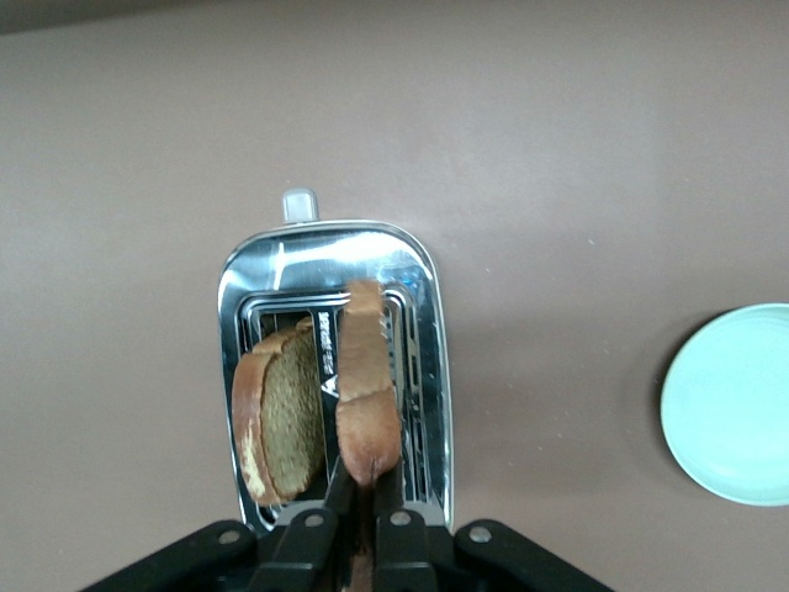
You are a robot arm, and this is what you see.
- Should the camera pan left to bring the pale crust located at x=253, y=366 to the centre of the shot?
= yes
- Which side should I shove the pale crust from, right or left, so it slides out of the frame across the closer side edge?
= right
